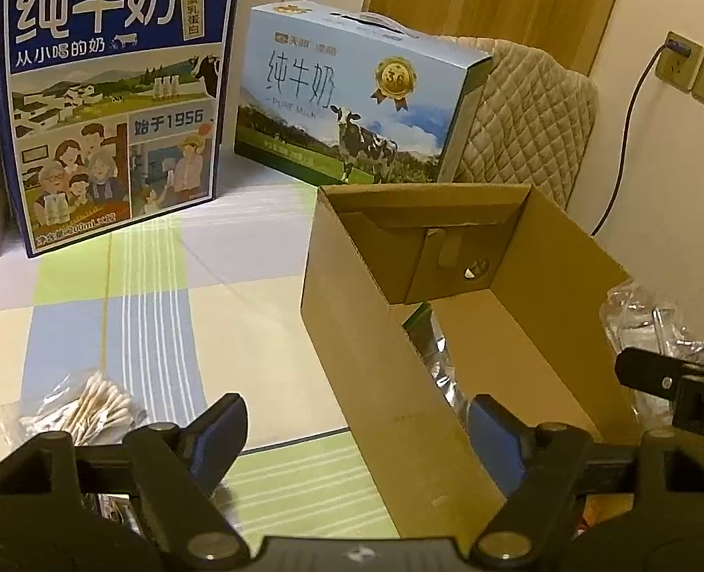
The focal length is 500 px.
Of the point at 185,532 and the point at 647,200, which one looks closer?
the point at 185,532

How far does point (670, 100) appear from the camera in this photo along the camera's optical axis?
0.696 m

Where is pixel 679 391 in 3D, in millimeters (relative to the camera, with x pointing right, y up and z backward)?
(116, -38, -146)

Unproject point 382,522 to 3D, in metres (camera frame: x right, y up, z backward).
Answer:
(0.020, -0.157, -0.303)

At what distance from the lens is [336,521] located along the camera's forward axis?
298 mm

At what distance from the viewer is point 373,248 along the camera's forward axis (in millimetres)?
410

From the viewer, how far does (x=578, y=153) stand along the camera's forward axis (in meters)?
0.873

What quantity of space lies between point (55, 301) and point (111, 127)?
0.541 feet

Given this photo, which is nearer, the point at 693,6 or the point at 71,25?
the point at 71,25

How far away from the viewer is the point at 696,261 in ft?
2.314

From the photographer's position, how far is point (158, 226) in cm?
49.4

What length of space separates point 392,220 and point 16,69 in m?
0.338

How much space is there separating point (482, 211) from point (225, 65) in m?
0.286

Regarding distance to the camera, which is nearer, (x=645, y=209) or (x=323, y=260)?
(x=323, y=260)

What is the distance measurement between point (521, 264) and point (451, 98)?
0.601 ft

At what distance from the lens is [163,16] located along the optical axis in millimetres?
368

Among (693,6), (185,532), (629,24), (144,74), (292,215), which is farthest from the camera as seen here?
(629,24)

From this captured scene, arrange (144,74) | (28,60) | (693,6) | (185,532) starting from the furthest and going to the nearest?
1. (693,6)
2. (144,74)
3. (28,60)
4. (185,532)

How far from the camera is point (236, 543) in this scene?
0.200ft

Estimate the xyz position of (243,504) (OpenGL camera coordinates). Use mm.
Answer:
(-70, -141, -295)

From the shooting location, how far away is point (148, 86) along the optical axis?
1.325ft

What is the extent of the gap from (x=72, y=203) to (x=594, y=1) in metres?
0.889

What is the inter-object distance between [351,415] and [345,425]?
15 millimetres
